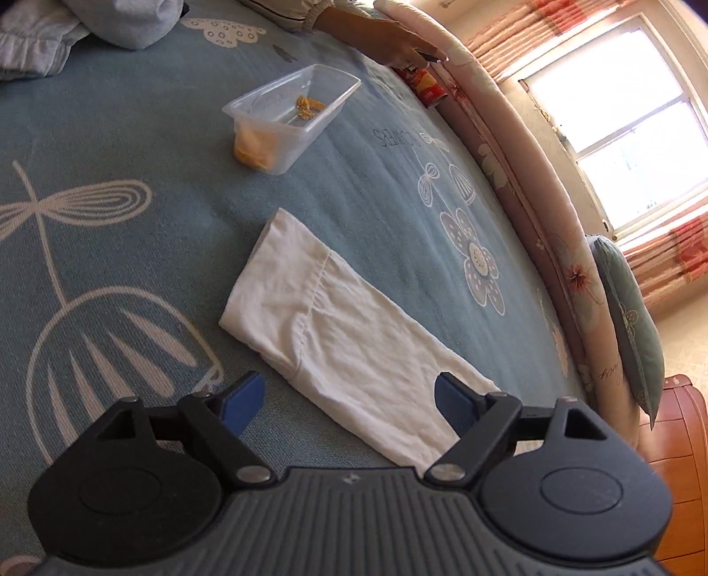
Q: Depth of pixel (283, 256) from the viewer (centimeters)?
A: 19.1 cm.
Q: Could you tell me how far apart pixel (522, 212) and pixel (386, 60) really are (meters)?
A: 0.595 m.
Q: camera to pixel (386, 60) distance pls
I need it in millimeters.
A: 406 mm.
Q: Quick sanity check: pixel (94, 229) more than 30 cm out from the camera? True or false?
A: False.
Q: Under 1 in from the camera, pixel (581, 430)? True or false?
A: False.
